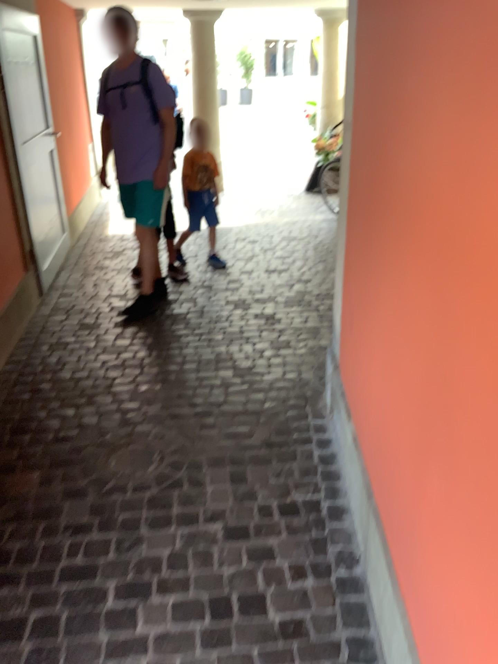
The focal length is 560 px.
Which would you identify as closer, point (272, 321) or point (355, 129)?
point (355, 129)

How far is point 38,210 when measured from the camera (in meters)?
4.19

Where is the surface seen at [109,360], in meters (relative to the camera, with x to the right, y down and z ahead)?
(-0.78, 0.20, 3.11)

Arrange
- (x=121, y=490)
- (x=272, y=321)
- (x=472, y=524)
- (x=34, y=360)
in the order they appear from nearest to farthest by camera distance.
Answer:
1. (x=472, y=524)
2. (x=121, y=490)
3. (x=34, y=360)
4. (x=272, y=321)

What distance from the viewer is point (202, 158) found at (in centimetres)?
446

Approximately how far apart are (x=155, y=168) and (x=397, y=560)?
106 inches

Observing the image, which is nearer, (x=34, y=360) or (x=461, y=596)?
(x=461, y=596)

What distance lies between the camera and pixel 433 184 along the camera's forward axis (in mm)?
1069

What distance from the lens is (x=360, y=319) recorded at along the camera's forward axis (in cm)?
180

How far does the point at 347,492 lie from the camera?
1.93 m

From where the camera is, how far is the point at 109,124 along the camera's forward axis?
3363mm

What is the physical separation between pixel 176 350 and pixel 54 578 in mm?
1634

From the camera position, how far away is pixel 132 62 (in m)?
3.23

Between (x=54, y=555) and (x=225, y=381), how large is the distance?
1269mm

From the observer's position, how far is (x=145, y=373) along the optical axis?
2.97 metres

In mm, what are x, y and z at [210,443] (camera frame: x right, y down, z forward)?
(-162, 510, 2389)

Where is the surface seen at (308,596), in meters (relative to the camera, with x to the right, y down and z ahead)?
(0.18, 0.82, 1.69)

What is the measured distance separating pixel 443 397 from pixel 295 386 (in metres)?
1.82

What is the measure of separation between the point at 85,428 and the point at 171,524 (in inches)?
29.3

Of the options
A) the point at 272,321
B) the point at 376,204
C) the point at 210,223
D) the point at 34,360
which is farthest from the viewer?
the point at 210,223

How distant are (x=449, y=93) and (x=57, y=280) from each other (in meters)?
3.76

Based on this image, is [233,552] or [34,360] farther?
[34,360]

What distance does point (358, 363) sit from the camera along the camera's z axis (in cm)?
185
